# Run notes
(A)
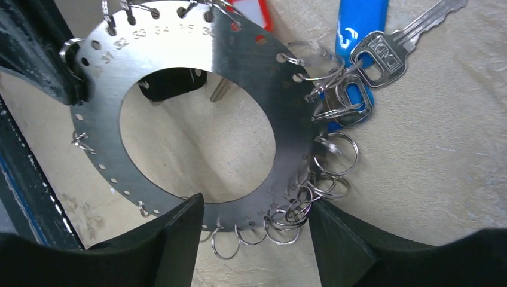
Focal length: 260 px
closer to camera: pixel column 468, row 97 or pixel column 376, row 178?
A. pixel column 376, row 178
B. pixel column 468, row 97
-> B.
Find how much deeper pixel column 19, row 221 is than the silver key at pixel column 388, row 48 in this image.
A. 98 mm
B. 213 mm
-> B.
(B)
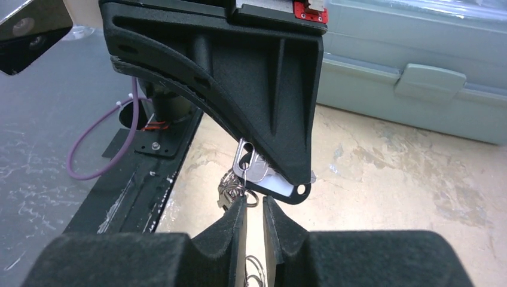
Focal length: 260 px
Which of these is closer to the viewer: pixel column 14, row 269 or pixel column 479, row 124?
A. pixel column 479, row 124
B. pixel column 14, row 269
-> B.
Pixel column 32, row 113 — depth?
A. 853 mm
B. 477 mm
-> B.
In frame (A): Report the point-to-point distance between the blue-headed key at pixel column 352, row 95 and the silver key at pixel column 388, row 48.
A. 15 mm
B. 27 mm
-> B.
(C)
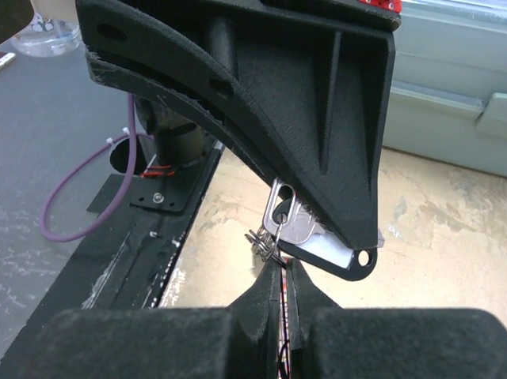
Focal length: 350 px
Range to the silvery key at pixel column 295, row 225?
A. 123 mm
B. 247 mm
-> A.
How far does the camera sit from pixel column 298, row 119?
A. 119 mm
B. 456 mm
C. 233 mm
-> A.
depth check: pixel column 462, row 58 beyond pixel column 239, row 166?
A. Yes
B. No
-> B.
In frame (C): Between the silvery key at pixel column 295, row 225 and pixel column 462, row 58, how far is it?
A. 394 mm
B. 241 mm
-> A.
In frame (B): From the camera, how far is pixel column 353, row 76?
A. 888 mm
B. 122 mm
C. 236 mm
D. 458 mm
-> D.
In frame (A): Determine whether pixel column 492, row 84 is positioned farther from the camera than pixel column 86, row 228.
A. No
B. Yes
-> A.
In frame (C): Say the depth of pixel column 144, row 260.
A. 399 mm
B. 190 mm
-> A.
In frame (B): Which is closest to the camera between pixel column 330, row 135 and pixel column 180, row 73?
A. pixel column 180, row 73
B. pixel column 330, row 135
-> A.
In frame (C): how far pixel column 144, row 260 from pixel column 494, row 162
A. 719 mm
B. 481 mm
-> B.
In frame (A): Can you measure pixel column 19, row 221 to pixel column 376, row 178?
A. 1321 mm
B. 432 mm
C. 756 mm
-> B.
